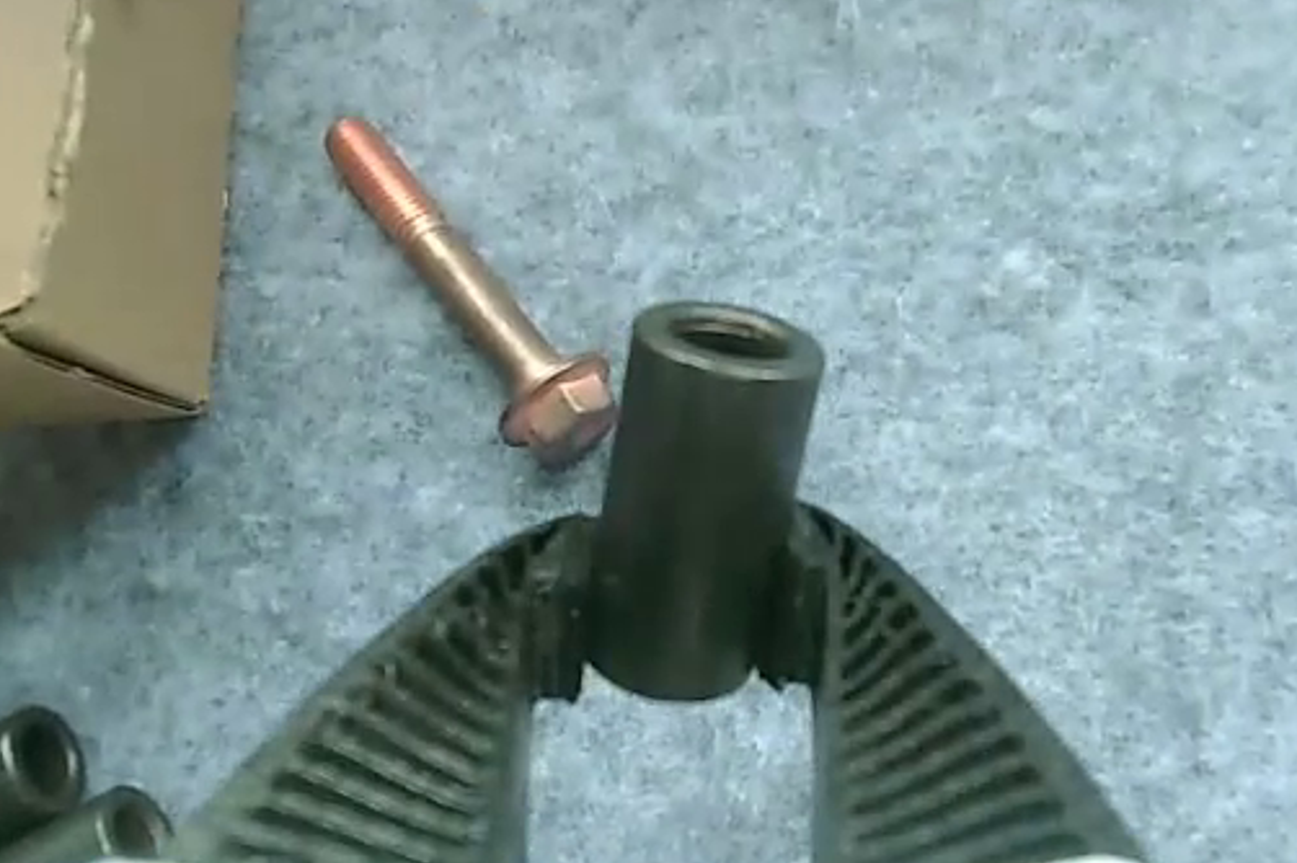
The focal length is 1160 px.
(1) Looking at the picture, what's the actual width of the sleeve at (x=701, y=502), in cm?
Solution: roughly 1.9 centimeters
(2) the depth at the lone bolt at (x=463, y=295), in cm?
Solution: roughly 19.6 centimeters
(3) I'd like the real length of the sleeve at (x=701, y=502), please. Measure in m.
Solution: roughly 0.039 meters
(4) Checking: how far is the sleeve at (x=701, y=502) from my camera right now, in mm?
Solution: roughly 109 millimeters
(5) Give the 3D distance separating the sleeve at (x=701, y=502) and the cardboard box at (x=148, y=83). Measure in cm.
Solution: roughly 12.8 centimeters
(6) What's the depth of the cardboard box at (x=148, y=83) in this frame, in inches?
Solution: roughly 7.2 inches
